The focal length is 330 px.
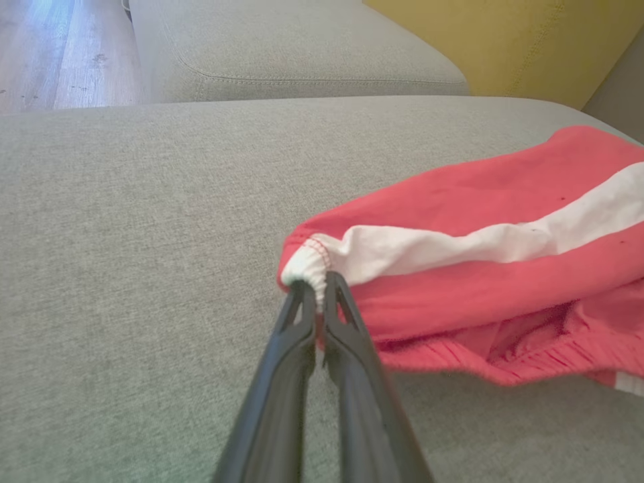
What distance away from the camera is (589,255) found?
0.161 m

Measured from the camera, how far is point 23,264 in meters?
0.140

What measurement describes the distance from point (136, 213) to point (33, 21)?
6.121 feet

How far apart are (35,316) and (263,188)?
0.420 ft

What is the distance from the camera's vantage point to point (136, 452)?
0.335 feet

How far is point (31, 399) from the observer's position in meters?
0.106

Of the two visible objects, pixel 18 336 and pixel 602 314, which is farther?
pixel 602 314

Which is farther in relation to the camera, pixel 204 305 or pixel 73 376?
pixel 204 305

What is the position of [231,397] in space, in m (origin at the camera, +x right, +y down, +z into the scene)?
(-0.034, 0.058, 0.119)

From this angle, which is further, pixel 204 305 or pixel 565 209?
pixel 565 209

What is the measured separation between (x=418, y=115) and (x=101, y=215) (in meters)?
0.298

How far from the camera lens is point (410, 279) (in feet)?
0.426

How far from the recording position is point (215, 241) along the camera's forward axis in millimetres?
168

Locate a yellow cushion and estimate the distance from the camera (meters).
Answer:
(512,39), 0.617 meters

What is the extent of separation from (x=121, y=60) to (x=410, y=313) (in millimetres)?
1512

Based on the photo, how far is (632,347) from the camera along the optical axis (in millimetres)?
131

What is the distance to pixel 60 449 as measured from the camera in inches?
3.87

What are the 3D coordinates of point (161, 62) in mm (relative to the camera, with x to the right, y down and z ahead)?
(-244, -272, 499)
